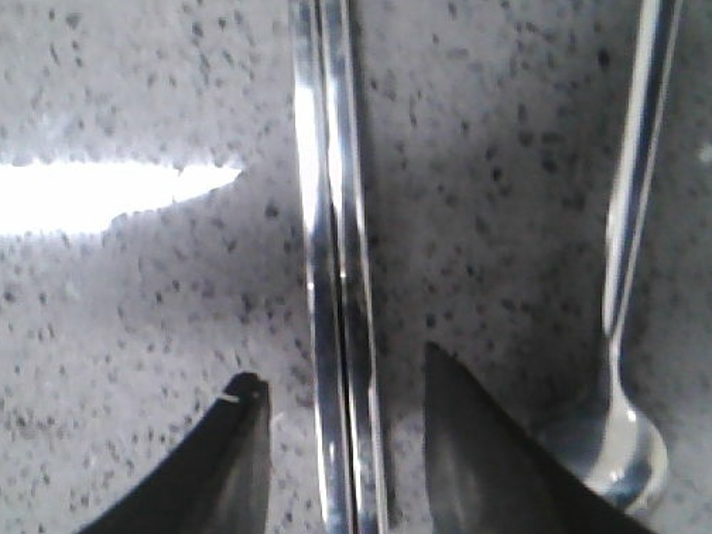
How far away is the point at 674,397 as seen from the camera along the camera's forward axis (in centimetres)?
15.0

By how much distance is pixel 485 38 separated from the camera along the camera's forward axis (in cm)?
12.6

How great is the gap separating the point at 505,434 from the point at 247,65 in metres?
0.078

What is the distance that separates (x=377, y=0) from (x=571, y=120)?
4.2 cm

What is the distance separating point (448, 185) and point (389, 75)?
0.024 meters

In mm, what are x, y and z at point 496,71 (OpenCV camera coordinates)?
(26, -36, 127)

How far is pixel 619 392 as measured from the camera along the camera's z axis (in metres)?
0.146

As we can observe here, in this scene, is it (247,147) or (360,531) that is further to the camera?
(360,531)

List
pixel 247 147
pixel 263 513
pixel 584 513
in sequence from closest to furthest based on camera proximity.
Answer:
1. pixel 584 513
2. pixel 263 513
3. pixel 247 147

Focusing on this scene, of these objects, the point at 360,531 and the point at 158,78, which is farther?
the point at 360,531

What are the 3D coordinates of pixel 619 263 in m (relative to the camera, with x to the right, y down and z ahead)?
(0.052, -0.001, 0.139)

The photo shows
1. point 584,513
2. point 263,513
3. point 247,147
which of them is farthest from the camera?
point 247,147

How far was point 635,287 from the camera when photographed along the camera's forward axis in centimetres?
14.2

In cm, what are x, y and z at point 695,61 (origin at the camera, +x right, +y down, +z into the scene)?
(6.2, -3.8, 12.8)

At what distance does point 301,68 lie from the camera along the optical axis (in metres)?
0.126

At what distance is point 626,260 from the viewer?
0.457 ft

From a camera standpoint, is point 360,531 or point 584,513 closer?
point 584,513

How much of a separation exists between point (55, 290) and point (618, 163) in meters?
0.112

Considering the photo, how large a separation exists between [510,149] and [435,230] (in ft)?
0.069

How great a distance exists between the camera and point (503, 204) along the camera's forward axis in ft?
0.444

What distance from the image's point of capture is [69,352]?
0.468ft

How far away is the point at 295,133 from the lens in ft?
0.426

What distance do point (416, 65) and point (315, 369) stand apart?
6.4 centimetres
